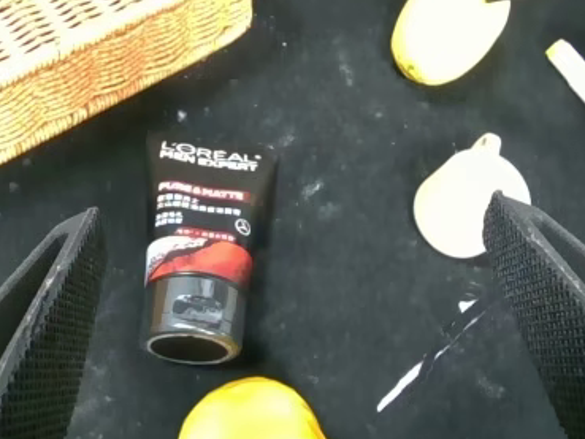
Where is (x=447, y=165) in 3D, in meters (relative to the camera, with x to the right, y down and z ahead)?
(0.088, -0.030, 0.300)

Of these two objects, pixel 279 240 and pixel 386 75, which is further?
pixel 386 75

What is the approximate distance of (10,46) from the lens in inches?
11.12

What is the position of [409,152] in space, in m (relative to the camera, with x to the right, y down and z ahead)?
(0.074, -0.042, 0.336)

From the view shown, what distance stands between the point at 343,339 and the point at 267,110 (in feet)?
0.479

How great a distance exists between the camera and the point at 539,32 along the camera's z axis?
0.402 metres

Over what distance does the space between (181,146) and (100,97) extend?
0.172 ft

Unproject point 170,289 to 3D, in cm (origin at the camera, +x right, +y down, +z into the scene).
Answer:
(-5.5, 3.1, 22.6)

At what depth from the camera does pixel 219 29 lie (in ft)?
1.027

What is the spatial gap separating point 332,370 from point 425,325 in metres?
0.063

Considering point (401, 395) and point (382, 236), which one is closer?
point (401, 395)

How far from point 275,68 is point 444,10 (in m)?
0.107

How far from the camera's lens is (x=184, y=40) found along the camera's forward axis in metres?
0.294

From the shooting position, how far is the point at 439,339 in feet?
0.977

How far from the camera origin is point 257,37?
1.105ft

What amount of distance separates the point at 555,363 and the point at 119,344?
0.689 ft

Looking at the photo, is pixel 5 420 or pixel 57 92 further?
pixel 57 92

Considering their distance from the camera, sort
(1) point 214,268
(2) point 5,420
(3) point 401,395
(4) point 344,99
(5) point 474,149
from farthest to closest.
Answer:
(4) point 344,99
(5) point 474,149
(3) point 401,395
(1) point 214,268
(2) point 5,420

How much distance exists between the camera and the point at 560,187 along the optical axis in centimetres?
35.7

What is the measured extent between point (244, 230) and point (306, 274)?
5.3 cm

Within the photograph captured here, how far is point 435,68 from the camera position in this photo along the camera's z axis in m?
0.328

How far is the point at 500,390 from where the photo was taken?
29.6 cm

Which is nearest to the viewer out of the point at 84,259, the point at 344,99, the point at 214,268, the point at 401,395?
the point at 84,259
